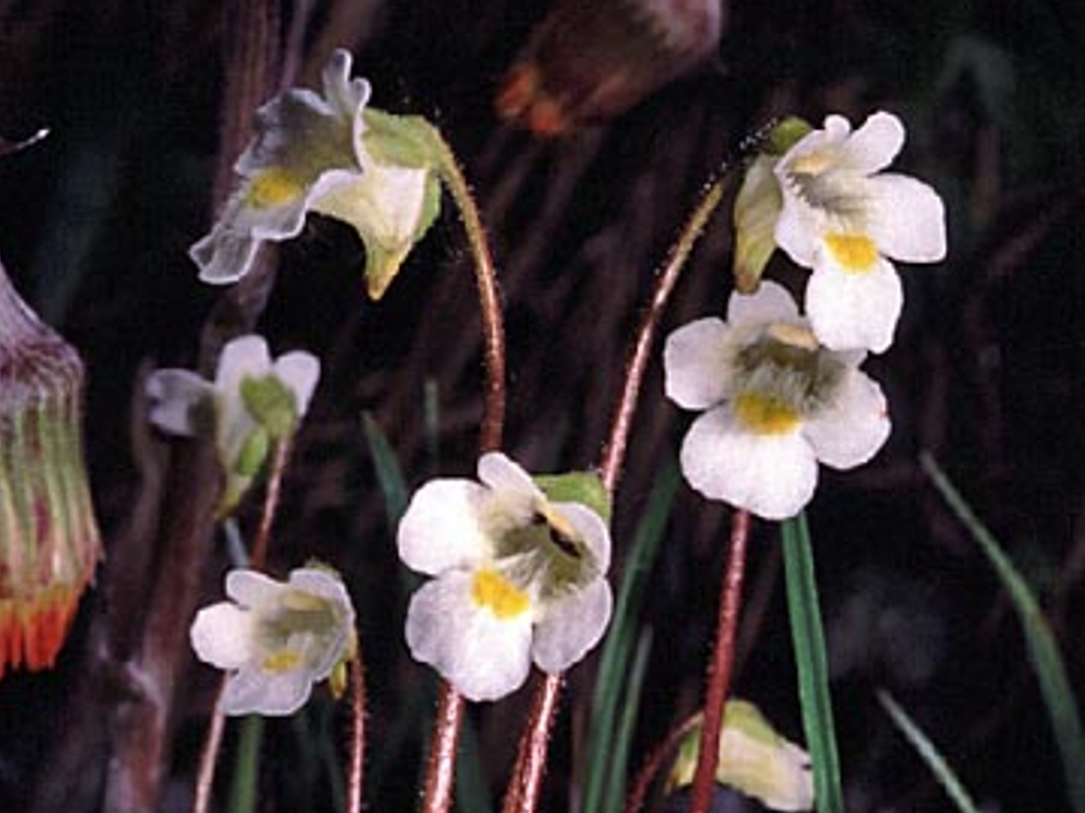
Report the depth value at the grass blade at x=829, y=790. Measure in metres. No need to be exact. Approximately 0.21 metres.
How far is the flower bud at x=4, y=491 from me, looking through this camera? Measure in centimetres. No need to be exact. Around 20 centimetres.
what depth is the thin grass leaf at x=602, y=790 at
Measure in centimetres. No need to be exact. The camera is 23 centimetres from the thin grass leaf at x=602, y=790.
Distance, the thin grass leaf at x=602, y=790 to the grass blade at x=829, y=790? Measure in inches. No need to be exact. 1 inch
